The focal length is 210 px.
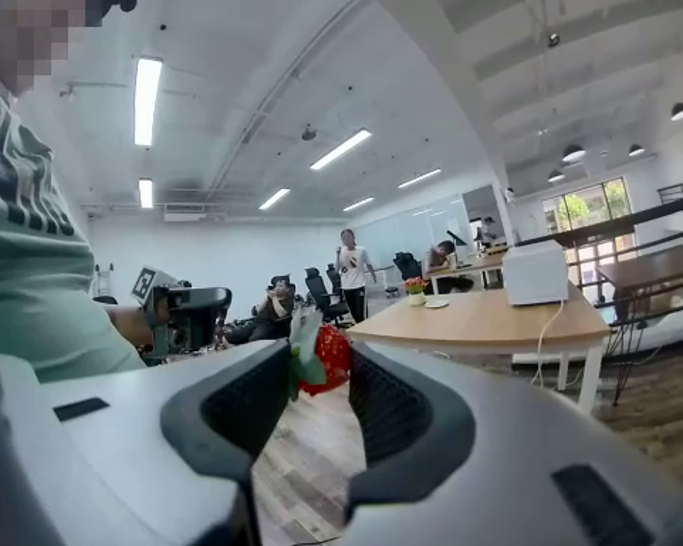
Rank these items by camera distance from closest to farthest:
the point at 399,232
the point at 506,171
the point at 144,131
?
1. the point at 144,131
2. the point at 506,171
3. the point at 399,232

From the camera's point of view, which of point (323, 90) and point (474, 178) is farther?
point (474, 178)

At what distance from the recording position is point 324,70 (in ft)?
6.599

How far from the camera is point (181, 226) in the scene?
14.169 ft

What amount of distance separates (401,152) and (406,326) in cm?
526.5

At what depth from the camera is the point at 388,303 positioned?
16.066ft

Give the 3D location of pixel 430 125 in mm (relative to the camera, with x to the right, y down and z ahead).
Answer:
(2020, -3104, 3855)

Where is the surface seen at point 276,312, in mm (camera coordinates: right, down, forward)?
(-781, 485, 2530)

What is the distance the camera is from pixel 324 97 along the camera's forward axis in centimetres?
253.1

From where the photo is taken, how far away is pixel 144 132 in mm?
1344

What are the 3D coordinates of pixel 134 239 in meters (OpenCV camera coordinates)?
(-4.656, -0.597, 3.553)

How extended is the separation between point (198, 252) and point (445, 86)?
20.325 ft

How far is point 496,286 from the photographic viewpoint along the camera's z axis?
385.0 centimetres

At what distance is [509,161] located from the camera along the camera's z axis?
18.707 feet

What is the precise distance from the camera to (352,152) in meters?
4.522

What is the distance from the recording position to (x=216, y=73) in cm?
153.4

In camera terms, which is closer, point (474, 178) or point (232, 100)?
point (232, 100)

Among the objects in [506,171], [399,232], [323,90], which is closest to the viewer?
[323,90]

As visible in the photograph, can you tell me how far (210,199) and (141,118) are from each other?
11.541ft

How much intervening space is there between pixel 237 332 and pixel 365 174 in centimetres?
551.0

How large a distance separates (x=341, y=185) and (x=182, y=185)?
15.091 feet

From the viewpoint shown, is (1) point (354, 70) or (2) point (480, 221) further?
(2) point (480, 221)

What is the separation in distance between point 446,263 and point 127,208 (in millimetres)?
6152
